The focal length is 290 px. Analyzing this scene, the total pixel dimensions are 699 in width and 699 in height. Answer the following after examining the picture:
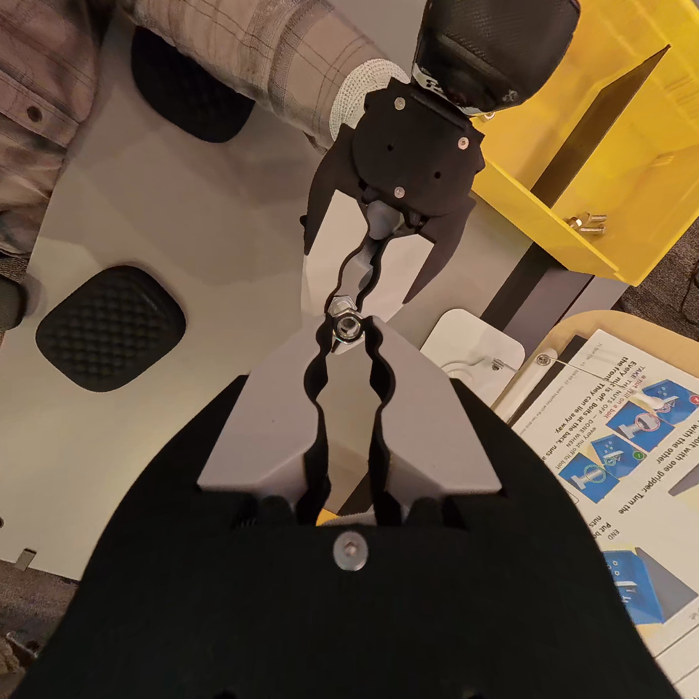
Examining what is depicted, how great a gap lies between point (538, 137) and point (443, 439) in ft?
1.633

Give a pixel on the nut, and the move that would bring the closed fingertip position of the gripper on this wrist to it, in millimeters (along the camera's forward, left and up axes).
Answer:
[347, 328], offset (-1, 1, -4)

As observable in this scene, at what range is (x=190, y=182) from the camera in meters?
0.372

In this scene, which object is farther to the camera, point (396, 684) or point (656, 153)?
point (656, 153)

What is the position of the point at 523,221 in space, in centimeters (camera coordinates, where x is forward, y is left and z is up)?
(39.3, -23.3, 17.1)

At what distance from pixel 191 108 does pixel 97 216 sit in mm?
180

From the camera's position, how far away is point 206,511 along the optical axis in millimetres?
59

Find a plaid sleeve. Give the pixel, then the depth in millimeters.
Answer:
(264,56), 230 millimeters

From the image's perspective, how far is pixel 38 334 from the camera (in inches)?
15.26

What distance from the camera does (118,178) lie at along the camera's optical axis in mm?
363

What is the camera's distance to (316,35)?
0.212m

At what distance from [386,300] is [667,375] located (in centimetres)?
27.1

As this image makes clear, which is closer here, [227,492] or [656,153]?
[227,492]

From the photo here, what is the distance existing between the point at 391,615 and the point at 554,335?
1.117 feet

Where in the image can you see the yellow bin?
(567, 212)

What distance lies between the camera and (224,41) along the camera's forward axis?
24.2cm

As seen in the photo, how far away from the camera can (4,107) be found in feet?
0.854

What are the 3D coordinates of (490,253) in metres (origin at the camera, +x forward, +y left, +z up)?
(0.434, -0.209, 0.142)

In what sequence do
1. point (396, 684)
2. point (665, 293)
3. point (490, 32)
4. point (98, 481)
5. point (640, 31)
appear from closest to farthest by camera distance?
point (396, 684), point (490, 32), point (640, 31), point (98, 481), point (665, 293)

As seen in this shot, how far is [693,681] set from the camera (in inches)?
8.98
